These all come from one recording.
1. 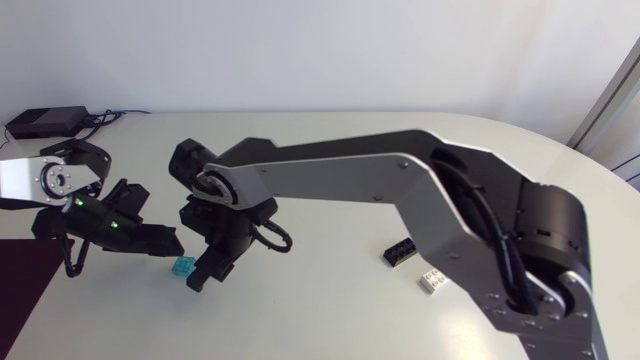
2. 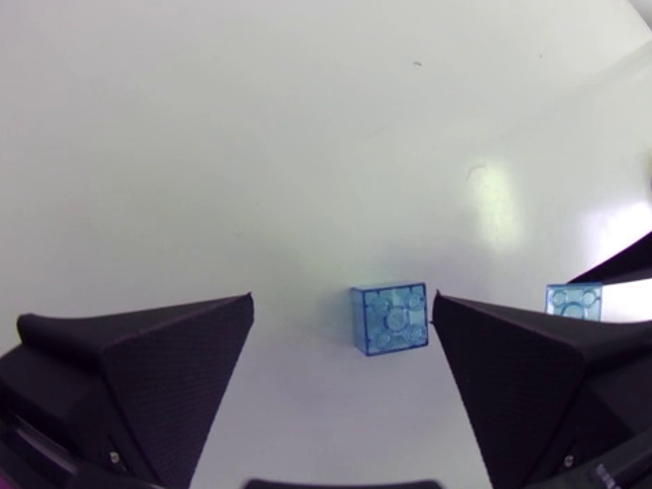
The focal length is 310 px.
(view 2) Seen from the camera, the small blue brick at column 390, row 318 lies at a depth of 0.13 metres.
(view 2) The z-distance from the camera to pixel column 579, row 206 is 0.18 metres.
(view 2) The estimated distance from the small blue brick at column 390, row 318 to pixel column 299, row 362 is 0.05 metres.
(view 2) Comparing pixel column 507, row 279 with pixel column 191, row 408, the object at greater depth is pixel column 507, row 279.
